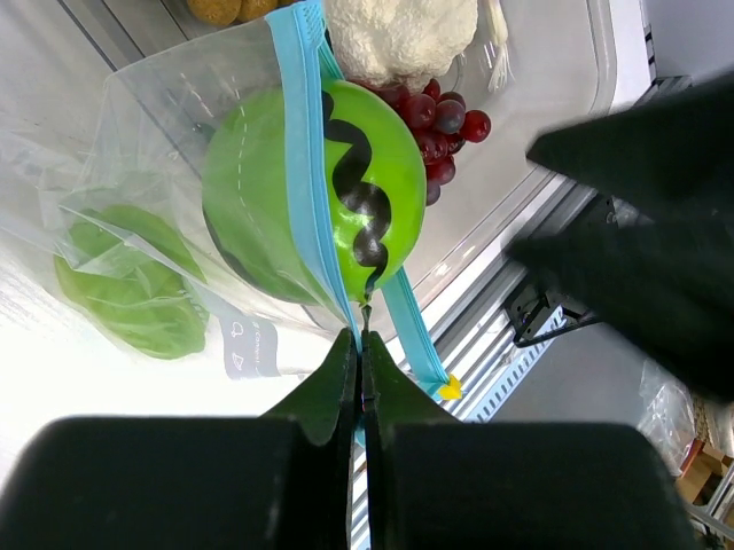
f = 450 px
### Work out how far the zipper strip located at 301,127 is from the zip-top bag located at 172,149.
about 175 mm

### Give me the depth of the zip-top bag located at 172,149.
about 264 mm

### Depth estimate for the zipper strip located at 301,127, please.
about 123 mm

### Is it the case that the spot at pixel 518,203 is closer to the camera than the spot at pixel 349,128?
nope

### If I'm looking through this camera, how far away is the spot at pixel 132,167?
about 259 mm

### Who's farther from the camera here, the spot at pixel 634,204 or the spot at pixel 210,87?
the spot at pixel 210,87

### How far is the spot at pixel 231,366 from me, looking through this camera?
about 327 mm

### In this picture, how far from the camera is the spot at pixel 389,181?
about 140 mm

